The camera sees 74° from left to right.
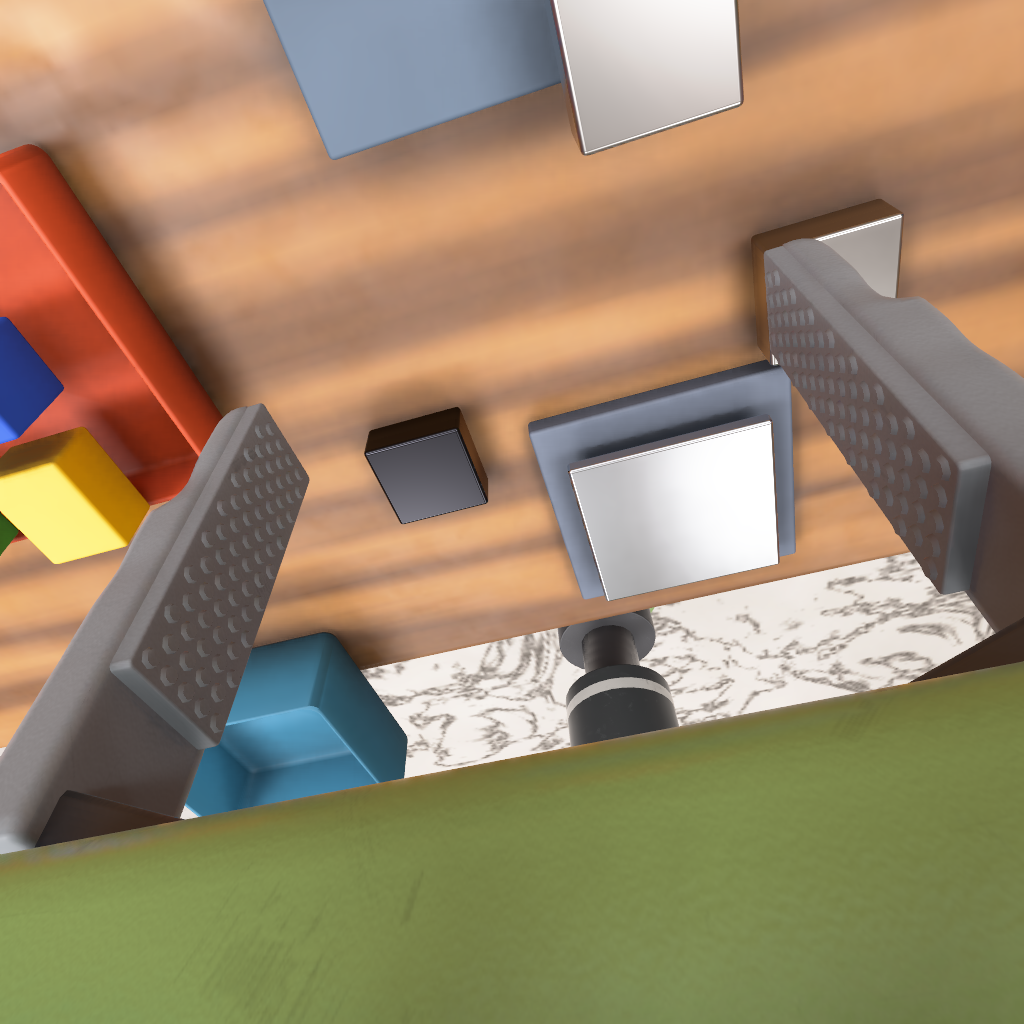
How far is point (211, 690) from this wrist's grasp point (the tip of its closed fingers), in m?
0.082

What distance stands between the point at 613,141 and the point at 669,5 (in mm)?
35

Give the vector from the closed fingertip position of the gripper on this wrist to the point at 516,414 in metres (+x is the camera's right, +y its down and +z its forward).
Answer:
(0.002, -0.022, 0.206)

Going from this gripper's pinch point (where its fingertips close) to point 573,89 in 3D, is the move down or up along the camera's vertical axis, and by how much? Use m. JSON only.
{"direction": "up", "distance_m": 0.095}

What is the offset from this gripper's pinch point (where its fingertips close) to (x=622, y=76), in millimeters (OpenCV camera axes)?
(32, -97, 53)

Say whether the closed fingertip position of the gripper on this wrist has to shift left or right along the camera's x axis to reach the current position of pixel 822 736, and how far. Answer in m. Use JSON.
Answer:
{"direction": "right", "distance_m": 0.020}

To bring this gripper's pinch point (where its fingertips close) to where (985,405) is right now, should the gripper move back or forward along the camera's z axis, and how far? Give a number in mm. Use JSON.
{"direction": "back", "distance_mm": 65}

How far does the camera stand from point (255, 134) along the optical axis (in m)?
0.264

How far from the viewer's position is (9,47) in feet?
0.801

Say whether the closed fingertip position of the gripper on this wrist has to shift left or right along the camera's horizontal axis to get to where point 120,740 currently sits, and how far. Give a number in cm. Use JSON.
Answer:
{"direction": "left", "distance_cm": 5.3}

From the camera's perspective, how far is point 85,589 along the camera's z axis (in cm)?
42.0

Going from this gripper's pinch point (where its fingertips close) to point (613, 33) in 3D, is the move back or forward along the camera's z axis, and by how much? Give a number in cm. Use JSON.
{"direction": "forward", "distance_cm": 4.6}

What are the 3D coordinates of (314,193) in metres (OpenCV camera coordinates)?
(-0.081, -0.131, 0.279)

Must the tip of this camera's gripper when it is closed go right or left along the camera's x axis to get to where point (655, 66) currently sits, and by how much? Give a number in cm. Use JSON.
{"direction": "right", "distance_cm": 4.1}

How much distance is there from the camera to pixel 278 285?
0.303m

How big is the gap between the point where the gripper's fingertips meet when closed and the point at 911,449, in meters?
0.079

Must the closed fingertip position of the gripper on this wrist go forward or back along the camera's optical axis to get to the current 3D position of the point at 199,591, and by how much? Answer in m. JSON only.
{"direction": "back", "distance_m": 0.033}

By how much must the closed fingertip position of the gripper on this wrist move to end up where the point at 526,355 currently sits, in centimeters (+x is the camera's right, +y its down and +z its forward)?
(0.7, -4.7, 18.5)

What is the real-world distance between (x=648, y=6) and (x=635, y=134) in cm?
3.1

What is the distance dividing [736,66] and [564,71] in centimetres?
4.9
